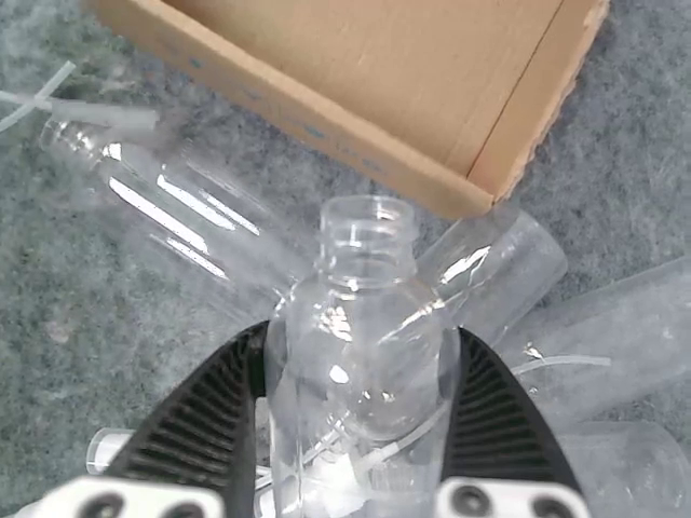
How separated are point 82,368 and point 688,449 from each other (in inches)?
9.98

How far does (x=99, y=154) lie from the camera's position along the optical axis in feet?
0.646

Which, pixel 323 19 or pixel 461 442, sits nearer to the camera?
pixel 461 442

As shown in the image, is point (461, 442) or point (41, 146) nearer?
point (461, 442)

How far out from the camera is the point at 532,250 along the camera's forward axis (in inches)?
7.94

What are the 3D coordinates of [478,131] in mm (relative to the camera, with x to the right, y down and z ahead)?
(57, -52, 202)

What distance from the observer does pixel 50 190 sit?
19.7 cm

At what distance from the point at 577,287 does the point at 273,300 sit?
12.6 centimetres

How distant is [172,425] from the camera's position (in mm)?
94

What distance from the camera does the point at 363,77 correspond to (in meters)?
0.200

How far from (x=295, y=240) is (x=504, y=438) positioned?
0.124m

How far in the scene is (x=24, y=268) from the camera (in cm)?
19.7

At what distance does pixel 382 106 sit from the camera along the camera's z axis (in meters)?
0.200

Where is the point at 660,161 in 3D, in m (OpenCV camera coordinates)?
(0.134, -0.041, 0.205)

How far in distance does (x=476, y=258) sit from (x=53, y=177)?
6.86 inches

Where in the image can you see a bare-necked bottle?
[367,243]

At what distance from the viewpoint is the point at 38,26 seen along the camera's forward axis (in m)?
0.197

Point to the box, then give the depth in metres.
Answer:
[325, 120], 0.153 metres
